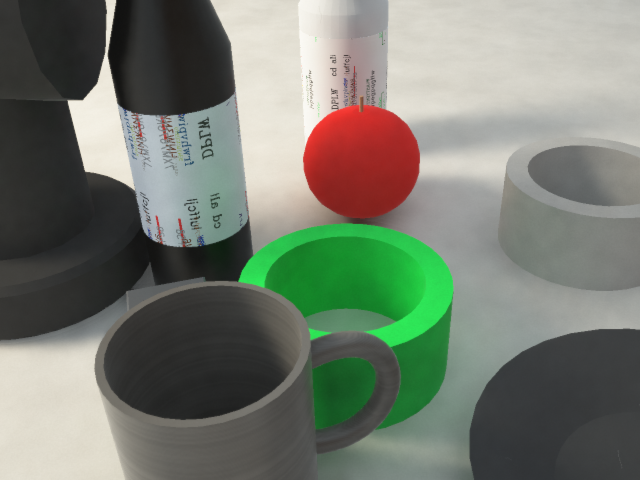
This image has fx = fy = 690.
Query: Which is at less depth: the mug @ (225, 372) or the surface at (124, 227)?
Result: The mug @ (225, 372).
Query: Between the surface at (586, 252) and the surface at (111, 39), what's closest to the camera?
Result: The surface at (111, 39).
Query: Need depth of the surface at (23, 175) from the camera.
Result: Approx. 35.3 cm.
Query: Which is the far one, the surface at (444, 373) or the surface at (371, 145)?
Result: The surface at (371, 145).
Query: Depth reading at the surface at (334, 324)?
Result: Approx. 37.2 cm.
